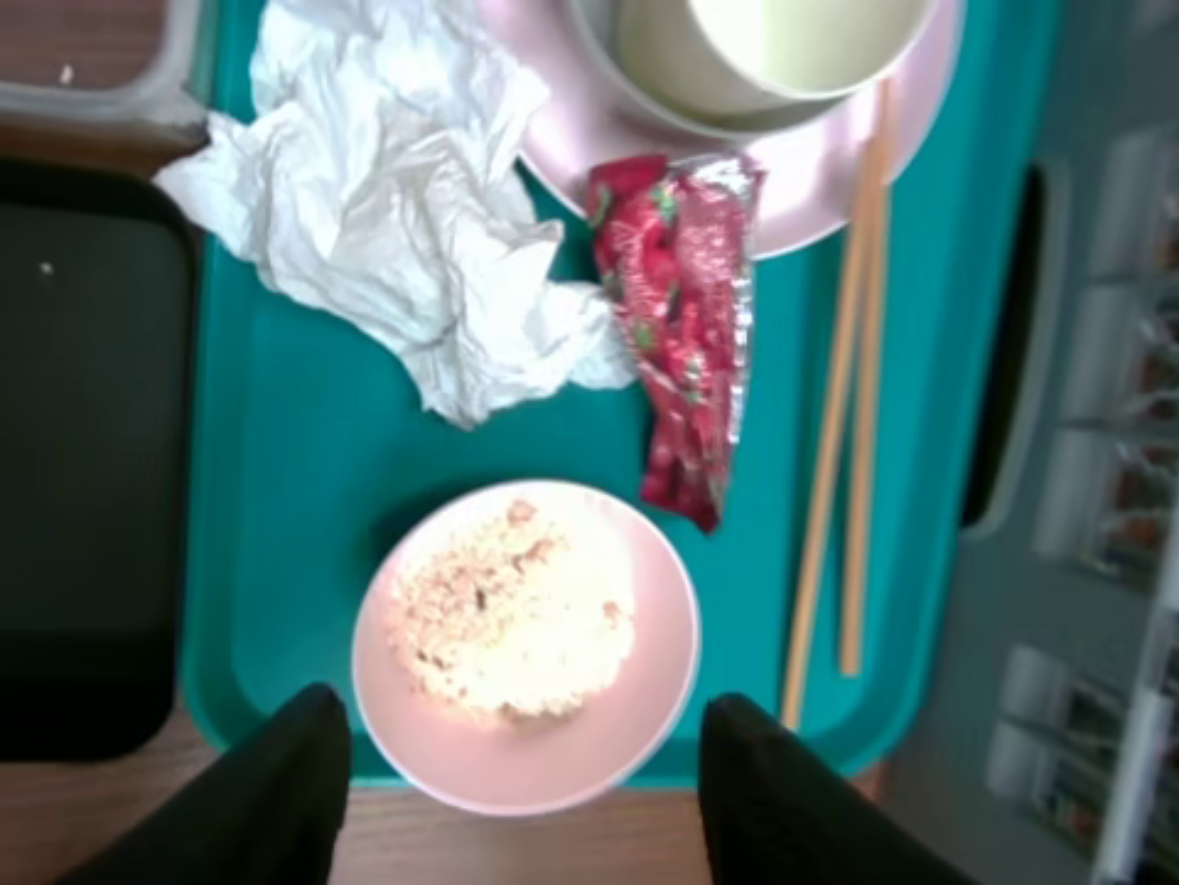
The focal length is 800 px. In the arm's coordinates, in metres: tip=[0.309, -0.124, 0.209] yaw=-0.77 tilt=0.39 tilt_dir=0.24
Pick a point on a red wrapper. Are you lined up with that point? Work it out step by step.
Red wrapper: pixel (686, 320)
Going straight down, the gripper lands at: (404, 464)
Offset right in the picture ≈ 0.092 m
Offset up in the picture ≈ 0.053 m
Picture right, in the arm's axes = (cos(yaw), sin(yaw)) = (cos(-0.77), sin(-0.77)) = (0.718, -0.696)
Picture up, in the arm's axes = (-sin(yaw), cos(yaw)) = (0.696, 0.718)
Move = offset right × picture right + offset up × picture up = 0.092 × (0.718, -0.696) + 0.053 × (0.696, 0.718) = (0.103, -0.026) m
Goal = tip + move = (0.309, -0.124) + (0.103, -0.026) = (0.412, -0.150) m
Length of the move = √(0.103² + (-0.026)²) = 0.106 m
Lined up (within 0.02 m)? 0.106 ≥ 0.02, so no
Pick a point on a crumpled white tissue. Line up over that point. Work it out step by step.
Crumpled white tissue: pixel (394, 200)
Going straight down, the gripper lands at: (404, 464)
Offset right in the picture ≈ -0.005 m
Offset up in the picture ≈ 0.088 m
Picture right, in the arm's axes = (cos(yaw), sin(yaw)) = (cos(-0.77), sin(-0.77)) = (0.718, -0.696)
Picture up, in the arm's axes = (-sin(yaw), cos(yaw)) = (0.696, 0.718)
Move = offset right × picture right + offset up × picture up = -0.005 × (0.718, -0.696) + 0.088 × (0.696, 0.718) = (0.058, 0.067) m
Goal = tip + move = (0.309, -0.124) + (0.058, 0.067) = (0.367, -0.057) m
Length of the move = √(0.058² + 0.067²) = 0.089 m
Lined up before the move (within 0.02 m)? 0.089 ≥ 0.02, so no
